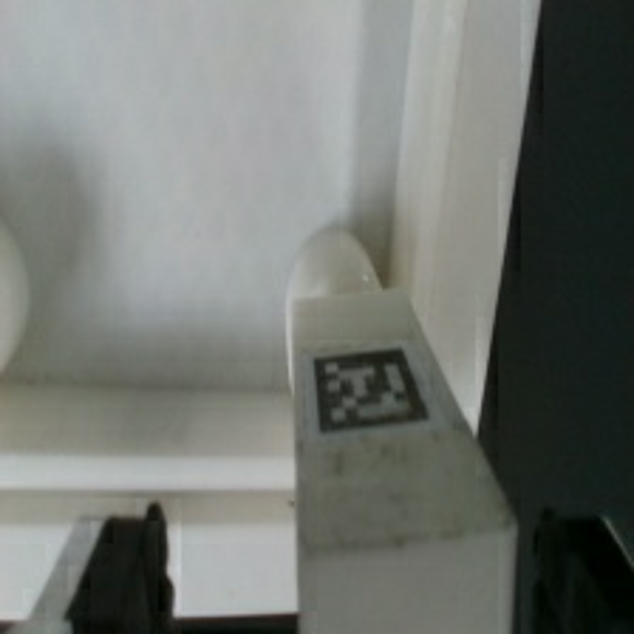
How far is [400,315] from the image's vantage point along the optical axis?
0.11 m

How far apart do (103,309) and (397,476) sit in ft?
0.37

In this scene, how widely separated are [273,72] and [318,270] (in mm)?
37

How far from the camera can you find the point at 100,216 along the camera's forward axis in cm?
14.0

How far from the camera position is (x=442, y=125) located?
0.12 meters

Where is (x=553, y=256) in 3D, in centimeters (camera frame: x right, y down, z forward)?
(8.6, -1.2, 16.8)

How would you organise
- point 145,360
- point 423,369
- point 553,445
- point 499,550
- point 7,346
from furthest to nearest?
point 553,445
point 145,360
point 7,346
point 423,369
point 499,550

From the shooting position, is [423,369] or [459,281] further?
[459,281]

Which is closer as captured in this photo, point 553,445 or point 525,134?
point 525,134

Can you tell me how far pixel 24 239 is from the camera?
13.8 cm

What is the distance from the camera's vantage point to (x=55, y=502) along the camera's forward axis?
0.13 metres

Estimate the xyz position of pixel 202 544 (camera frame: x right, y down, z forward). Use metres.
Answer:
(-0.037, 0.041, 0.140)

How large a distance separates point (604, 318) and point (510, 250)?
46 millimetres

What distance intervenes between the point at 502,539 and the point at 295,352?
0.161 feet

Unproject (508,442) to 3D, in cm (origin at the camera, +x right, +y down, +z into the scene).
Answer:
(7.6, 3.0, 18.4)

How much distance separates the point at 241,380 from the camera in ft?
0.52

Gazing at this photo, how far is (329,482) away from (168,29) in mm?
97

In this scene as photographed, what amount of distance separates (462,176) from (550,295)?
0.07 m

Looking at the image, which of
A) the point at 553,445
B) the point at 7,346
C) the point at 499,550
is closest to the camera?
the point at 499,550

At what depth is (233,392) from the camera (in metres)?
0.16

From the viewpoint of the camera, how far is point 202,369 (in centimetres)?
15.5

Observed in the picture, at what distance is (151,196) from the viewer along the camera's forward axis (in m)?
0.14

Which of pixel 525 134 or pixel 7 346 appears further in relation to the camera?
pixel 525 134
